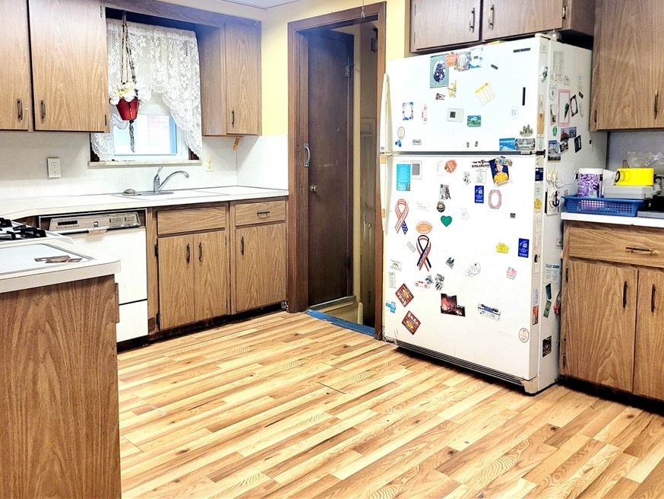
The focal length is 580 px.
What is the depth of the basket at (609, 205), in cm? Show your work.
Endpoints: (563, 203), (642, 208)
Physical size ≈ 38.4 cm
Apparent size = √((642 − 563)² + (208 − 203)²) = 79 px
Depth = focal length × physical size ÷ apparent size = 580 × 38.4 ÷ 79 = 281.9 cm
